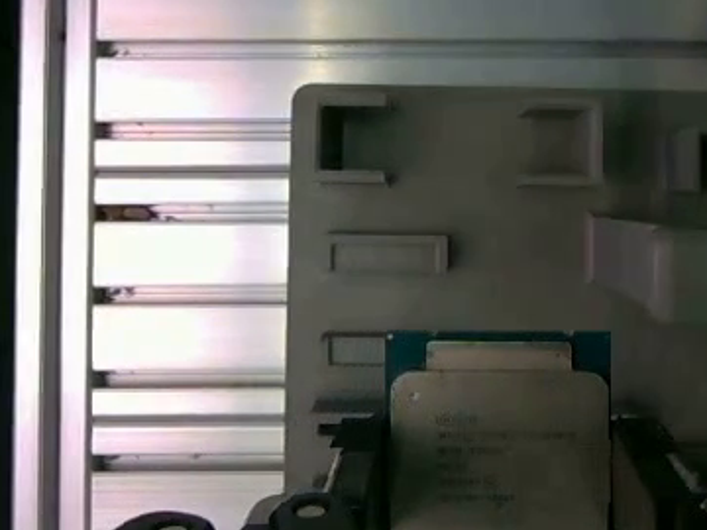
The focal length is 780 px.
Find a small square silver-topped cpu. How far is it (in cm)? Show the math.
Pixel: (499, 470)
Edges: (391, 480), (607, 480)
Size in pixels = 607 - 391 = 216 px
Physical size: about 4.1 cm
Depth = focal length * physical size / size in pixels = 780 * 4.1 / 216 = 14.8 cm
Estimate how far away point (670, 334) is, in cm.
37.2
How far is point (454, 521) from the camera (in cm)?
14.4
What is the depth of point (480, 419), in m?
0.147
